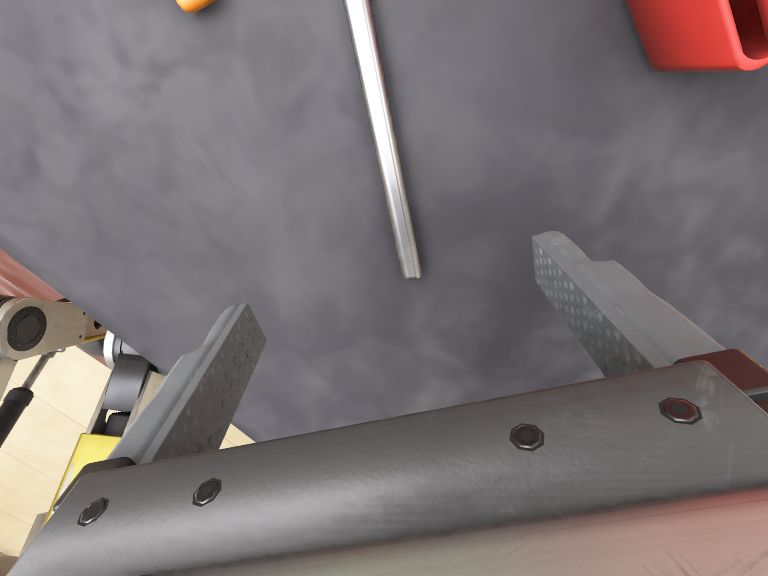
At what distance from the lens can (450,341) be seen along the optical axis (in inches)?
9.45

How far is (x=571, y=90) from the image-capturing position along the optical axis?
6.84 inches

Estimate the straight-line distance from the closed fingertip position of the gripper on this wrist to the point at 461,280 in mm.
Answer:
79

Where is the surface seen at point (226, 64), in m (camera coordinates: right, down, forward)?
(-0.069, -0.098, 0.170)

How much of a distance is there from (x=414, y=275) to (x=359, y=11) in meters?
0.12

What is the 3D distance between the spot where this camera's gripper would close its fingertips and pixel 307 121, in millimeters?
92

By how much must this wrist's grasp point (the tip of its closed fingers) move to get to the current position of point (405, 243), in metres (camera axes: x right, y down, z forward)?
(0.009, -0.025, 0.048)

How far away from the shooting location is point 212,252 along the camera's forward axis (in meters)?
0.21

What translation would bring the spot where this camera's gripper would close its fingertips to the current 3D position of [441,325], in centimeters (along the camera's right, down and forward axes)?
(3.2, 2.1, 8.2)

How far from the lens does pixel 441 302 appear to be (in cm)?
22.7

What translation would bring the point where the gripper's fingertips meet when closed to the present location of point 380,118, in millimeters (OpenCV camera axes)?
(-4, -77, 20)

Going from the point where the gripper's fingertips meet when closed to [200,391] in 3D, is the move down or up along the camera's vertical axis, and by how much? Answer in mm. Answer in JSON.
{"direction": "down", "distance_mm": 29}

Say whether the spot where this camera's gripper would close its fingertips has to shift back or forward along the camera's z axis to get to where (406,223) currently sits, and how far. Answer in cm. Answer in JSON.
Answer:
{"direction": "forward", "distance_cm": 4.3}

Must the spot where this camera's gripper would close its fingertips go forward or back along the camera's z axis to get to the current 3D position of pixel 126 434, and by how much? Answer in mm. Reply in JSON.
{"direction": "back", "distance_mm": 52}

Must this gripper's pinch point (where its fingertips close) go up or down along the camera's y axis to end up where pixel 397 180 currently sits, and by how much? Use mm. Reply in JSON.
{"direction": "up", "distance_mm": 53}

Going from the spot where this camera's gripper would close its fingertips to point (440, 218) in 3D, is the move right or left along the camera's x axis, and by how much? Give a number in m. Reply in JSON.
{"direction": "right", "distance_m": 0.027}

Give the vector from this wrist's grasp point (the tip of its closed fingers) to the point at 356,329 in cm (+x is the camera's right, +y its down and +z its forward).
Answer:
(-1.9, 2.4, 8.4)

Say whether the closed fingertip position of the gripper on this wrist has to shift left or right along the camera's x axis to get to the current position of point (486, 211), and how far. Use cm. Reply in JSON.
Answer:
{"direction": "right", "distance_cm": 5.1}
